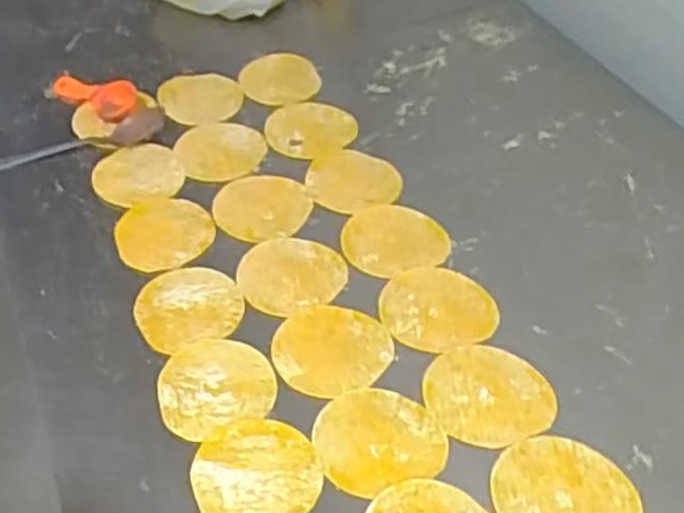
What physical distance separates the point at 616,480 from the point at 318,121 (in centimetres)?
41.0

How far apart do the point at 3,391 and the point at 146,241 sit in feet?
3.143

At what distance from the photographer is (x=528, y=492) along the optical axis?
0.522 meters

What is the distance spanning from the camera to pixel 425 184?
74.4 centimetres

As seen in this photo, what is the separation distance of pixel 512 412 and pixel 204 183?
0.325 meters

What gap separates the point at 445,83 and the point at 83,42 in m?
0.398

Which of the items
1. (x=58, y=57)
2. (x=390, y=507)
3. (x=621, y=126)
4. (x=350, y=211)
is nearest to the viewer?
(x=390, y=507)

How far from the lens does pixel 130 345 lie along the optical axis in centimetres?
59.4

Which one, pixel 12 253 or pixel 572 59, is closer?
pixel 12 253

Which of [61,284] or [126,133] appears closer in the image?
[61,284]

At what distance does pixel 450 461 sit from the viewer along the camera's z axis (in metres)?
0.532

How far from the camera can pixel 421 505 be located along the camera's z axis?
0.512 metres

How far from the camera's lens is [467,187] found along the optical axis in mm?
743

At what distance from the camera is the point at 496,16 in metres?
0.866

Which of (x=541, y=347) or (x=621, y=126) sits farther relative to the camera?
(x=621, y=126)

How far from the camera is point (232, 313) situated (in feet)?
2.016

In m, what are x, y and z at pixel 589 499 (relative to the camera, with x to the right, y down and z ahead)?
(0.149, 0.148, 0.521)

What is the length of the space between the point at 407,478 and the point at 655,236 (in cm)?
30.6

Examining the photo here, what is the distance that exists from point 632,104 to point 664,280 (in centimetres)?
19.0

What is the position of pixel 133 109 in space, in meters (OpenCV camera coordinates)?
(-0.198, -0.140, 0.767)

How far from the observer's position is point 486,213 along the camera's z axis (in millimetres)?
712

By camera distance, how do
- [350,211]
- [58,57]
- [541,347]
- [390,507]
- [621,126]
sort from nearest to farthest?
[390,507]
[541,347]
[350,211]
[621,126]
[58,57]

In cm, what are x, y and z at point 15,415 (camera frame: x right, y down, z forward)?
(-60.4, 29.4, 145.3)
